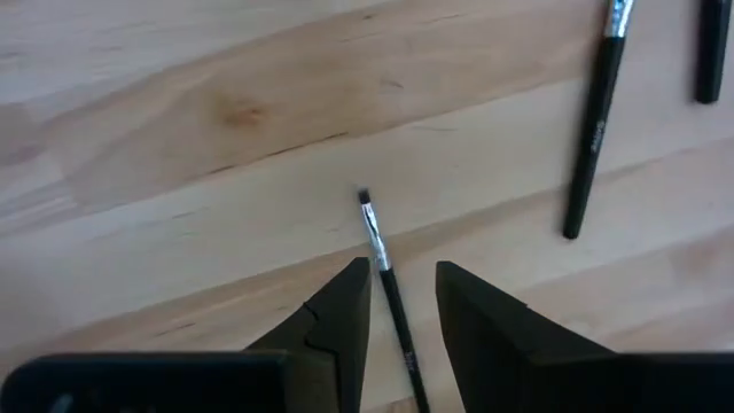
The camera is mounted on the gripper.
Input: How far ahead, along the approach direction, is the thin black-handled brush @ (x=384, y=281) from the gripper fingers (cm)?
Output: 4.5 cm
